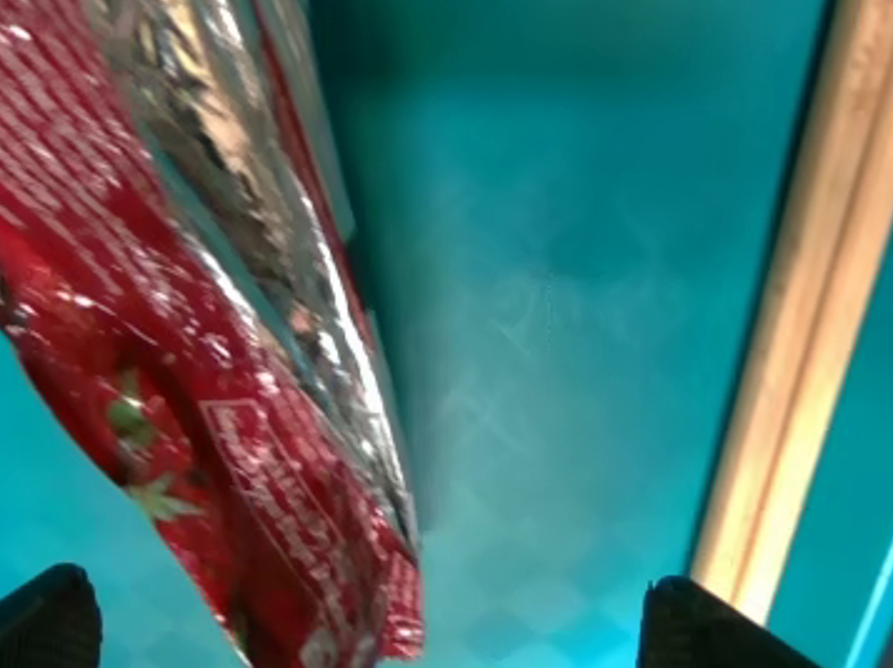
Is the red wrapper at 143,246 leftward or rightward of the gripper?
left
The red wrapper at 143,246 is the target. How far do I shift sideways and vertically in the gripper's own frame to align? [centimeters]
left: 2.2, up: 4.3
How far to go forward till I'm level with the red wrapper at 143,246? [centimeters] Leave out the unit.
0.5
